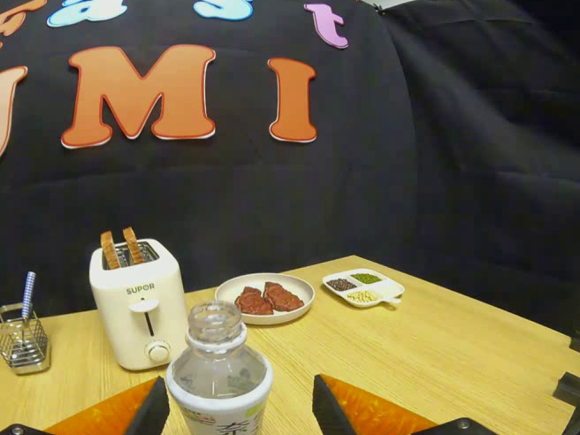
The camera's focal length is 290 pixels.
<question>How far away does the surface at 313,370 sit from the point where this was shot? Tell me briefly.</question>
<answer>About 324 millimetres from the camera.</answer>
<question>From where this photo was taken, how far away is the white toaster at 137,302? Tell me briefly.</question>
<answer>Close to 265 millimetres.</answer>
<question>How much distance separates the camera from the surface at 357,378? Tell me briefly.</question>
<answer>About 305 millimetres from the camera.</answer>
